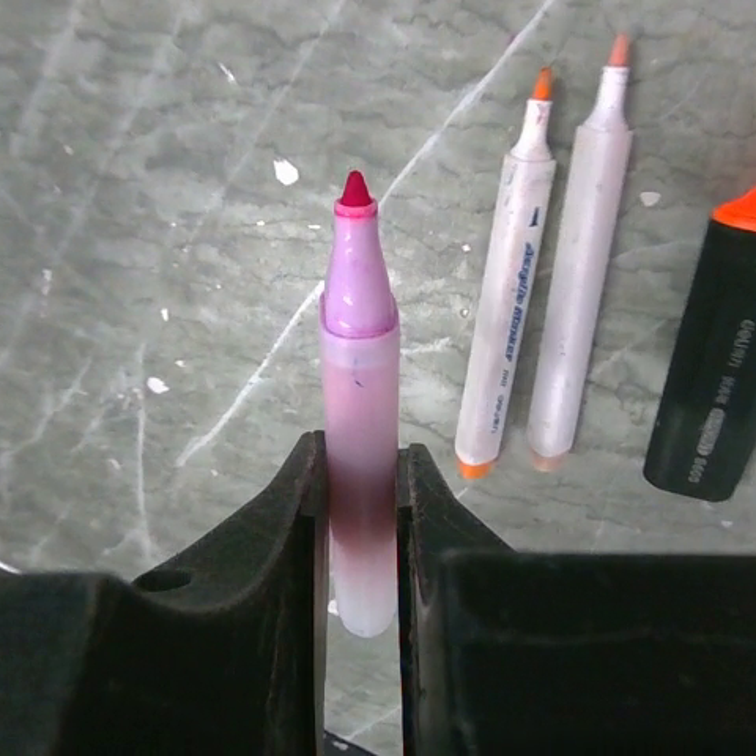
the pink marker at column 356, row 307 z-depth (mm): 115
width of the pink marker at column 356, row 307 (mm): 13
